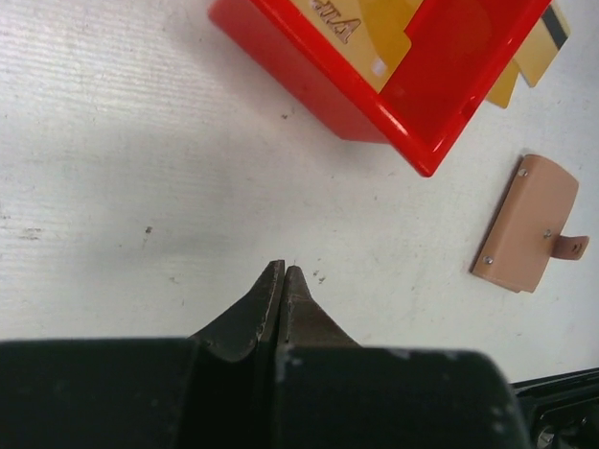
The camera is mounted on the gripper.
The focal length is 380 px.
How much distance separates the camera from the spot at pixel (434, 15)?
Roughly 22.8 centimetres

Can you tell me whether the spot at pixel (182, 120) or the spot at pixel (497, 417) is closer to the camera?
The spot at pixel (497, 417)

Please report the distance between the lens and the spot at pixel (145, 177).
Roughly 19.3 centimetres

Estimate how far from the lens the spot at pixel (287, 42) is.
Roughly 14.2 centimetres

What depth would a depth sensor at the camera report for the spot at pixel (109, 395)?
Roughly 3.0 centimetres

